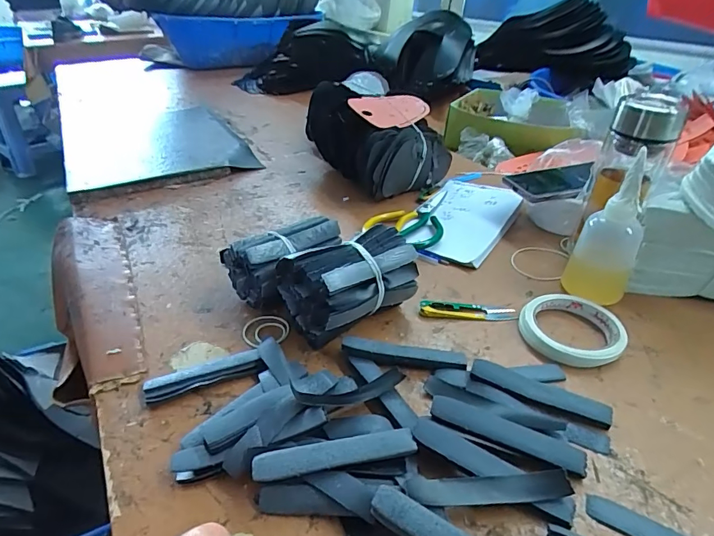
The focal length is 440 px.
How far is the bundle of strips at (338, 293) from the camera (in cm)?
46.0
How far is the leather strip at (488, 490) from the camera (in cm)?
30.5
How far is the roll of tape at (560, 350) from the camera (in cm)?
45.1
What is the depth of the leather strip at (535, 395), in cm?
38.2
